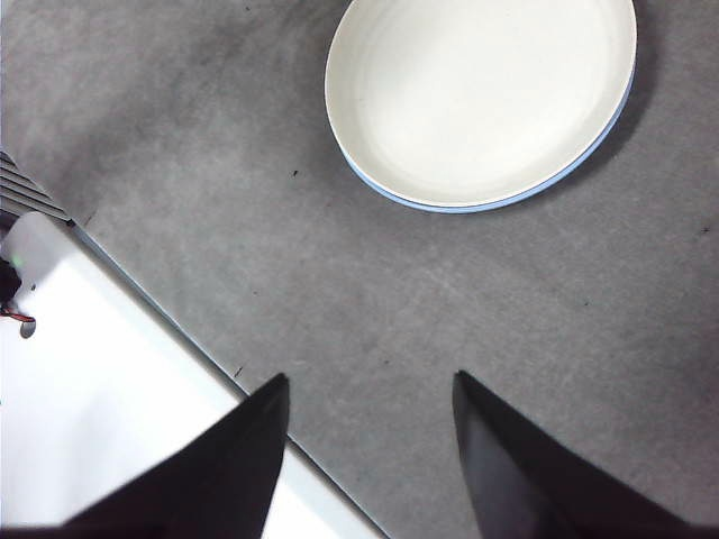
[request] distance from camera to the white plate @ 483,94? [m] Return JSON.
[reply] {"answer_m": 0.349}
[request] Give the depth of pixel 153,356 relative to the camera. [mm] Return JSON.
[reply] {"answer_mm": 398}
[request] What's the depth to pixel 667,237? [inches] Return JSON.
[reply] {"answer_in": 11.5}
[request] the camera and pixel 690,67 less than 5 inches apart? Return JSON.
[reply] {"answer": false}
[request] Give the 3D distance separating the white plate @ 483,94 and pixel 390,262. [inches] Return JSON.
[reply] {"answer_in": 5.2}
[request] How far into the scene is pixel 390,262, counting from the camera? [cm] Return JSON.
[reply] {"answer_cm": 35.3}
